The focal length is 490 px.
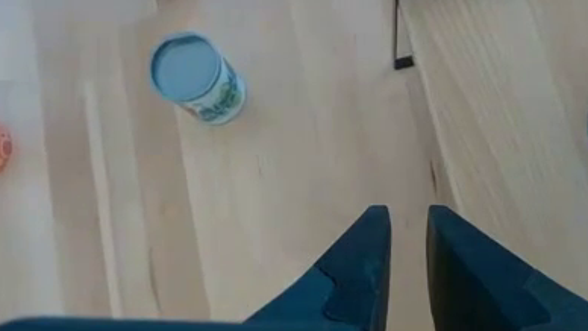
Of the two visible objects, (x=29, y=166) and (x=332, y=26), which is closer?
(x=332, y=26)

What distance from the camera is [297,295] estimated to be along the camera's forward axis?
6.7cm

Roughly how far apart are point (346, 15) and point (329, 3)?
23 millimetres

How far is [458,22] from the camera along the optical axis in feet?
1.099

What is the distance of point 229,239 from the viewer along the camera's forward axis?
1.628ft

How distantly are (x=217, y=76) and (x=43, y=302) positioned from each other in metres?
0.287

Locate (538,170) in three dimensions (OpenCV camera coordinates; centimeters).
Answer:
(16.3, 0.4, 30.8)

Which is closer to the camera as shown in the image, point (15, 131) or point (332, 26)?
point (332, 26)

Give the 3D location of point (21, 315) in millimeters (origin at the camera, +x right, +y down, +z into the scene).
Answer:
(-263, 145, 524)

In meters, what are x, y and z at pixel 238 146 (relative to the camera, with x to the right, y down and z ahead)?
(-0.054, -0.020, 0.510)

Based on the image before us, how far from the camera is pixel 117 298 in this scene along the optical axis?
1.667 ft

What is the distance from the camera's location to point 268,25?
20.71 inches

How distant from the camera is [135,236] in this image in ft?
1.689

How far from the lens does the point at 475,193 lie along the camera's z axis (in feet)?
1.032

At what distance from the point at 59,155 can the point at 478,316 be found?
54.7 centimetres

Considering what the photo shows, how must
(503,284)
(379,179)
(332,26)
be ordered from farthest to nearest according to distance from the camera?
1. (332,26)
2. (379,179)
3. (503,284)

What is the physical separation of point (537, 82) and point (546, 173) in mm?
64

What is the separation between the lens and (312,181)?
490 mm

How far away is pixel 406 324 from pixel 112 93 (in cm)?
38.2

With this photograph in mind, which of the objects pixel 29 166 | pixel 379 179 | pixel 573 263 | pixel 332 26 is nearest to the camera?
pixel 573 263

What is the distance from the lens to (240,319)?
481 mm

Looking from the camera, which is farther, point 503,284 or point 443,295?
point 443,295
